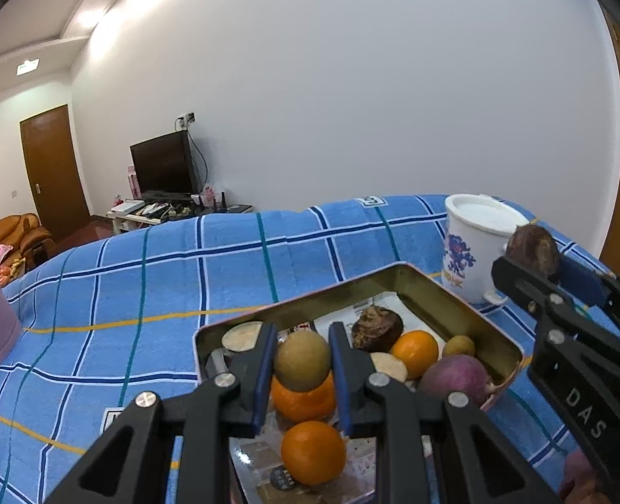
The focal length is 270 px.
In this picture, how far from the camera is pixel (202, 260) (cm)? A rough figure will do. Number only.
29

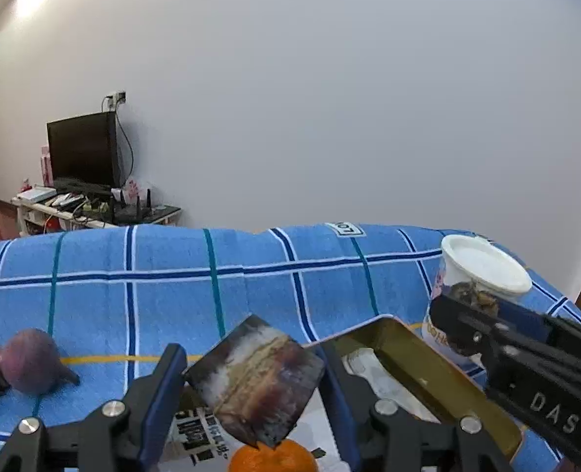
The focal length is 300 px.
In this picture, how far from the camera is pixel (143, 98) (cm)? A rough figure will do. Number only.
136

